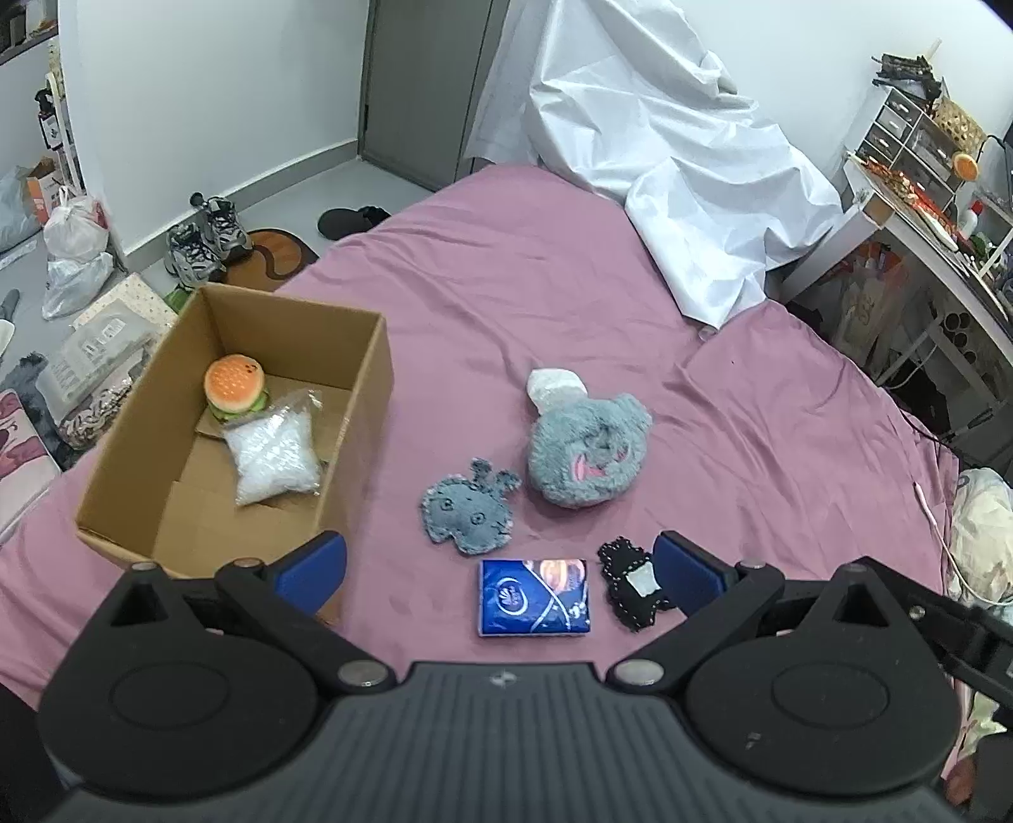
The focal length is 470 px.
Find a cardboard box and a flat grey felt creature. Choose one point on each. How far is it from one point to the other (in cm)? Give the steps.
Cardboard box: at (354, 405), depth ≈ 25.8 cm
Flat grey felt creature: at (468, 509), depth ≈ 31.5 cm
Offset in the image plane ≈ 9.1 cm
Depth offset = 31.5 - 25.8 = 5.7 cm
Distance = √(offset in the image plane² + depth offset²) = √(9.1² + 5.7²) = 10.7 cm
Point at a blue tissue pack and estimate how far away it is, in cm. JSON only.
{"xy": [535, 596], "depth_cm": 28.5}
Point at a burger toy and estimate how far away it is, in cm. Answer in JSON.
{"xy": [234, 386], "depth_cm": 31.0}
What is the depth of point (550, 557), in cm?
32.0
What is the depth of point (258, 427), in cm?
30.2
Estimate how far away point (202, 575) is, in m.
0.263
